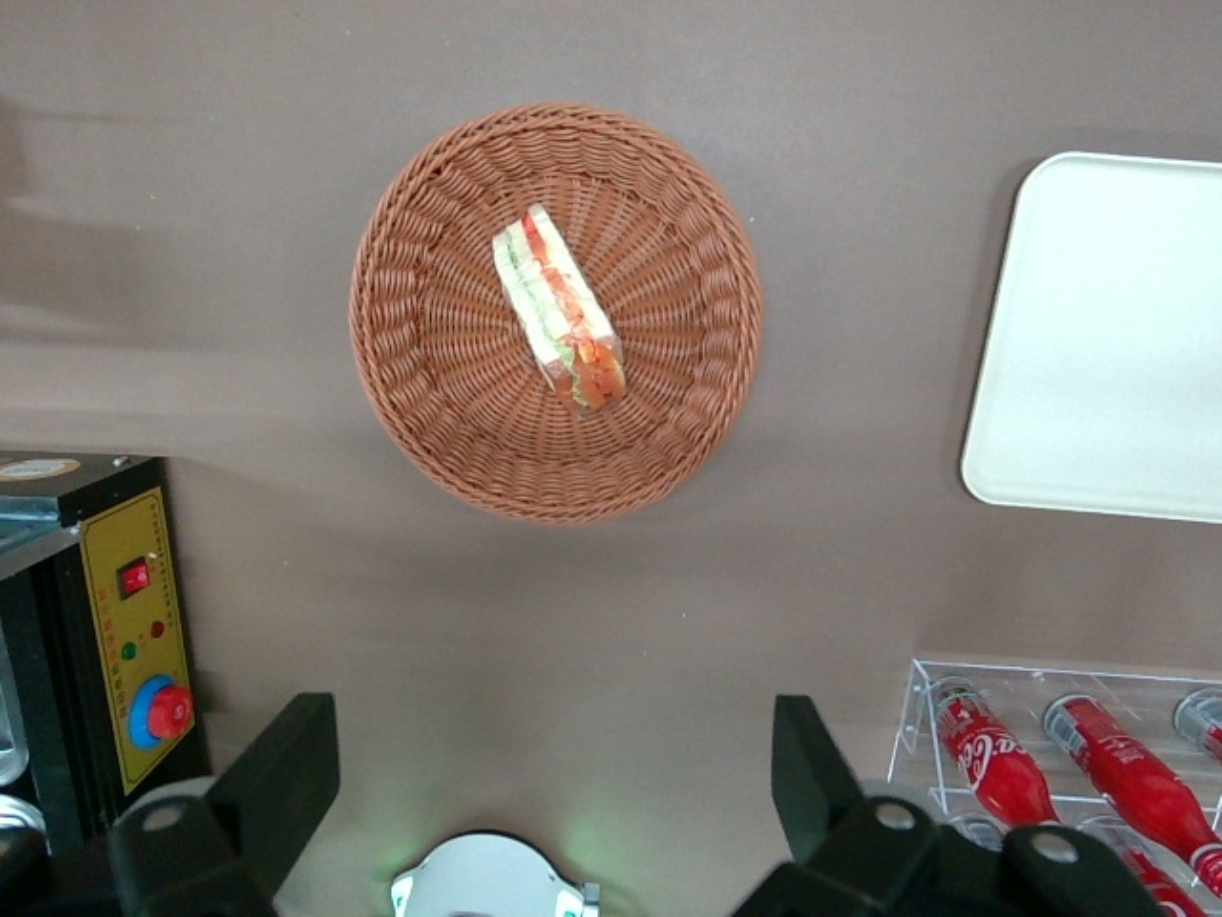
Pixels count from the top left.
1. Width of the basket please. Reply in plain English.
Approximately 292 millimetres.
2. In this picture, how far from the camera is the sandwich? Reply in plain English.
That's 466 millimetres.
